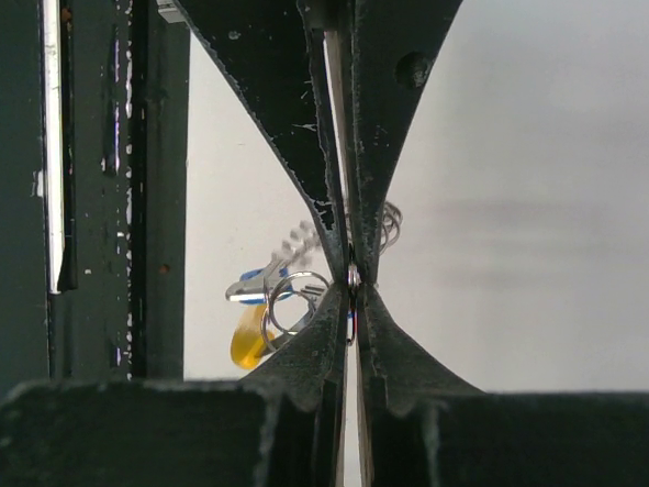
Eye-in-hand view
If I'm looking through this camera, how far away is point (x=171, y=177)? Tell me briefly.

The picture puts point (x=171, y=177) at a depth of 14.8 inches.

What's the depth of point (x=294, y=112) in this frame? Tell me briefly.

Point (x=294, y=112) lies at roughly 3.9 inches from the camera.

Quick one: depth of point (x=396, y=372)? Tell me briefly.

Point (x=396, y=372) has a depth from the camera of 3.1 inches.

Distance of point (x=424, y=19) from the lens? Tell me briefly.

The range from the camera to point (x=424, y=19) is 3.3 inches.

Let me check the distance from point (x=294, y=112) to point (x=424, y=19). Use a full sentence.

Measured point to point, point (x=294, y=112) and point (x=424, y=19) are 1.3 inches apart.

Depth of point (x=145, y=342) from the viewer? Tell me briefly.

The camera is separated from point (x=145, y=342) by 15.6 inches.

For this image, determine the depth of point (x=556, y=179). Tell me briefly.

The scene depth at point (x=556, y=179) is 15.4 inches.

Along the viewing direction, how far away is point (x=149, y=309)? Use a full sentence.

From where the picture was taken, point (x=149, y=309) is about 15.5 inches away.

